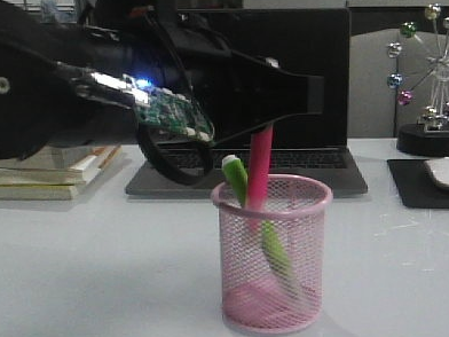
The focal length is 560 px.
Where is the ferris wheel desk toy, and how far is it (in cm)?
(434, 133), 87.8 cm
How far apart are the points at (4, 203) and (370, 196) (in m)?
0.46
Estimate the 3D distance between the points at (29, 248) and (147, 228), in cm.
12.1
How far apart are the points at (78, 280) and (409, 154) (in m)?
0.56
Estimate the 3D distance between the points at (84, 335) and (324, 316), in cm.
18.6
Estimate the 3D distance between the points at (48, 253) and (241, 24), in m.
0.48
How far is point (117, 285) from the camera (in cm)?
49.5
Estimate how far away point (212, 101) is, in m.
0.87
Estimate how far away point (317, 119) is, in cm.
87.4
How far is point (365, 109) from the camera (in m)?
1.12
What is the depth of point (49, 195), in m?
0.69
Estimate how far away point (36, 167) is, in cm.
68.8
